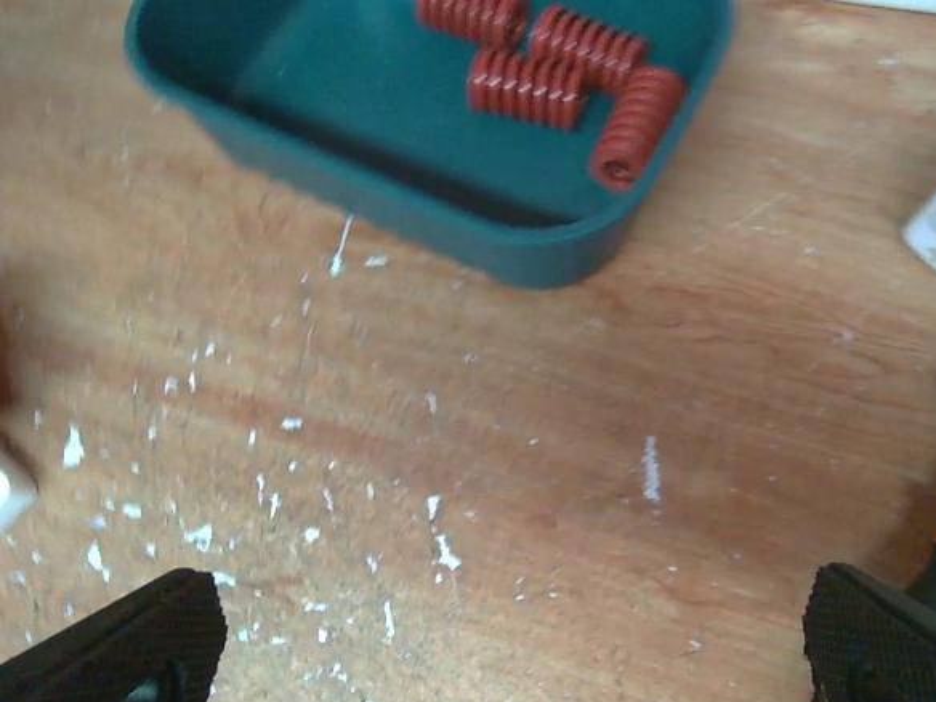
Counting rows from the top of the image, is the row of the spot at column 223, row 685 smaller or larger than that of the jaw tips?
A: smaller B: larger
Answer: B
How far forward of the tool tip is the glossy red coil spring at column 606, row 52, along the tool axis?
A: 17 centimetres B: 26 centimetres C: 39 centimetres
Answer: B
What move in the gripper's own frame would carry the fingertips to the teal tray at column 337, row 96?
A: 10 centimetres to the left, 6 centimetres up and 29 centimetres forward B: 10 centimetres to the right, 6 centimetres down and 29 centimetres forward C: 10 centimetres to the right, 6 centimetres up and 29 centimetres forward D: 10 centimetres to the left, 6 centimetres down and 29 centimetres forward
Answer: A
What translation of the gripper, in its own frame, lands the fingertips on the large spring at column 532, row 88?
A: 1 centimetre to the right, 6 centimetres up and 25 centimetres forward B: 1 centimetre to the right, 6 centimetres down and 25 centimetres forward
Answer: A
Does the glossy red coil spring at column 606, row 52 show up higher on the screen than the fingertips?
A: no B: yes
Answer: B
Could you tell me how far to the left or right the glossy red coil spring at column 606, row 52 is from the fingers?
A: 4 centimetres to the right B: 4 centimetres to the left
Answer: A
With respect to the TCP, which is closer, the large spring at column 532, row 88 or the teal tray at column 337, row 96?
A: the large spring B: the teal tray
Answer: A
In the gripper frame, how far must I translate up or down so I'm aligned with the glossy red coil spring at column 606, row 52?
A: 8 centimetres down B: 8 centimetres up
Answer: B
